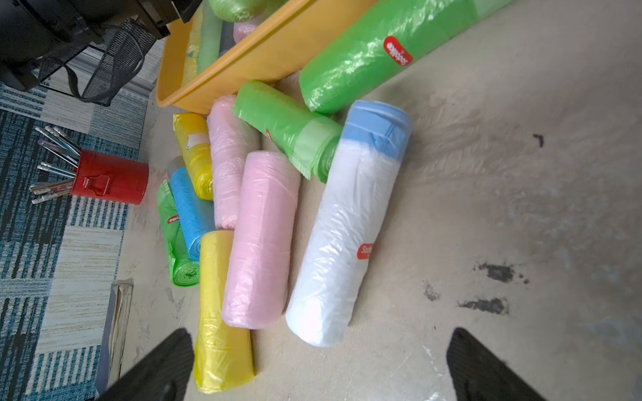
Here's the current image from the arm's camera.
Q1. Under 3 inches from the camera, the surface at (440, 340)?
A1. No.

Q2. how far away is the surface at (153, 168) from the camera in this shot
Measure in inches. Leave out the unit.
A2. 22.6

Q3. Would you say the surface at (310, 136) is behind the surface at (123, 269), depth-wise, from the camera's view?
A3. No.

